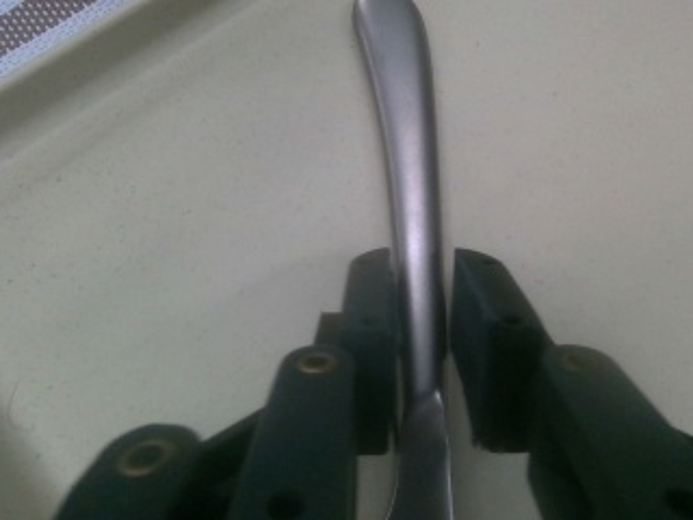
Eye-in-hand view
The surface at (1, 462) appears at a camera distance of 10.2cm.
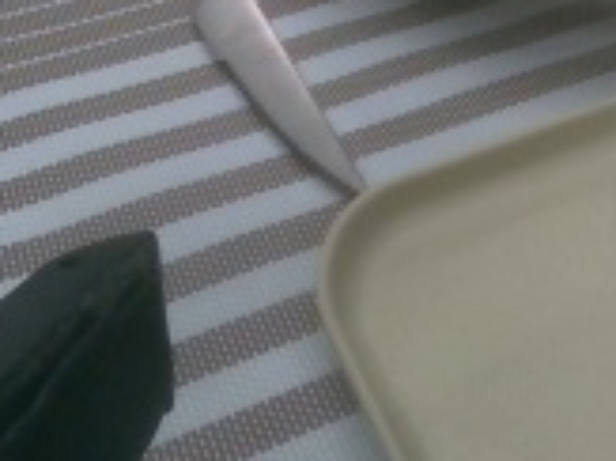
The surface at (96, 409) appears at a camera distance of 7.9cm.
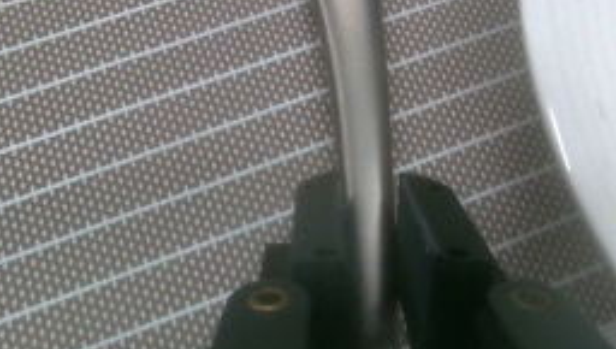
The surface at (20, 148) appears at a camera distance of 12.4cm.
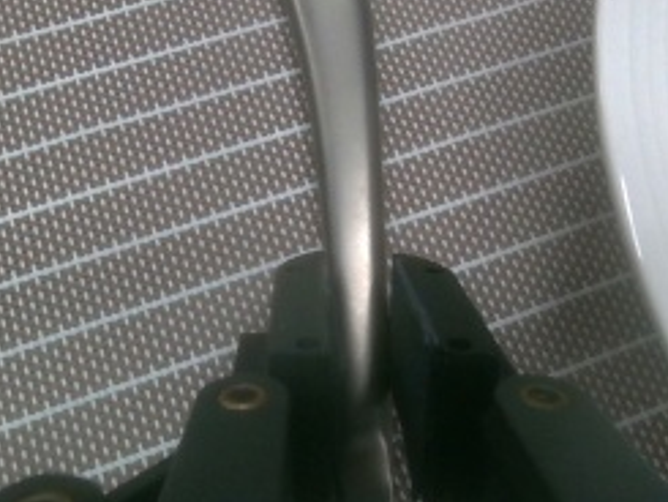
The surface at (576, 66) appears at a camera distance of 13.0cm.
